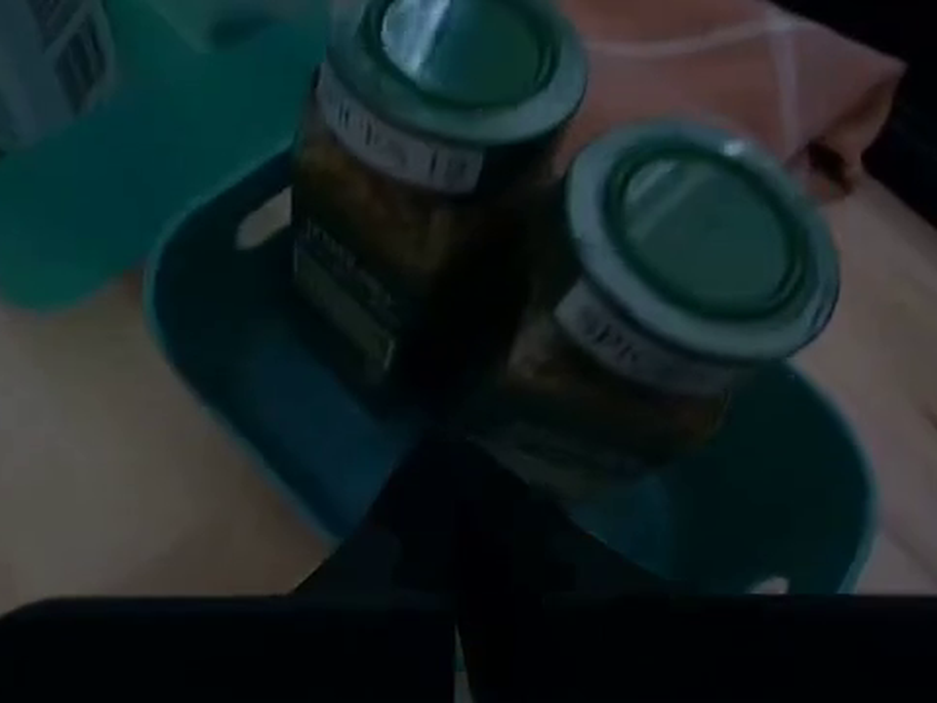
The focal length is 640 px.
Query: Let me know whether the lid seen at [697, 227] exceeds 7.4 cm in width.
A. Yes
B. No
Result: B
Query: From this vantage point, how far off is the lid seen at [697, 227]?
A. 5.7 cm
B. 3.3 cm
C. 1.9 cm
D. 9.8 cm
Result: D
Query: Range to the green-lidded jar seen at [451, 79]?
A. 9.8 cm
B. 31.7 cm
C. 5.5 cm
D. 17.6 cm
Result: A
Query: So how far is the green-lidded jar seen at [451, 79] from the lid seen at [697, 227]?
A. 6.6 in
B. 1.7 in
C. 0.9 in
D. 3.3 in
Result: B
